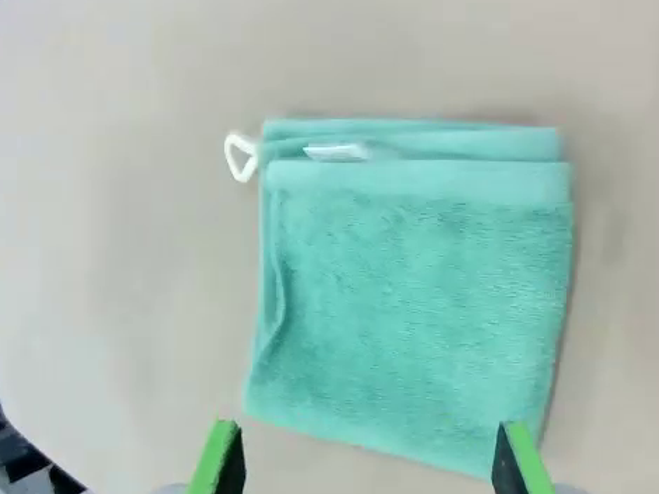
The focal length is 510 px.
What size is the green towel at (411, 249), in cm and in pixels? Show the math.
True span ~ 18.5 cm
Endpoints: (400, 455), (419, 121)
Apparent span = sqrt((419 - 400)**2 + (455 - 121)**2) = 335 px
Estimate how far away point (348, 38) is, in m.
0.26
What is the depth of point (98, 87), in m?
0.36
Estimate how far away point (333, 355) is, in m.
0.29
